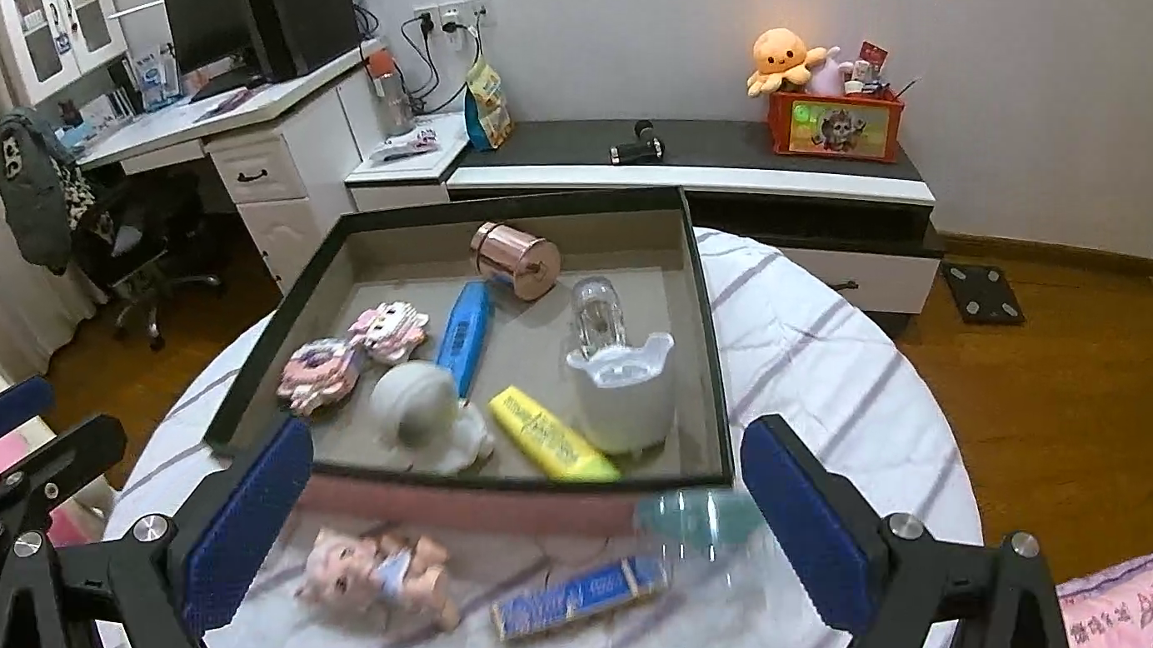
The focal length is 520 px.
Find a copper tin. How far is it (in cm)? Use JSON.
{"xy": [517, 259], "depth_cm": 35.0}
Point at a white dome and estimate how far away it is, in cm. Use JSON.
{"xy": [413, 403], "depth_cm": 23.6}
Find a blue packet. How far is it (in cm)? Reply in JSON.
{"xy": [580, 596], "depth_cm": 19.6}
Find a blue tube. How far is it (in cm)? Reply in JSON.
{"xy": [465, 332], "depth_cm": 33.7}
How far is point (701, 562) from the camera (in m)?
0.21
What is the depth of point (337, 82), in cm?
126.8
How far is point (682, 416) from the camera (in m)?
0.27
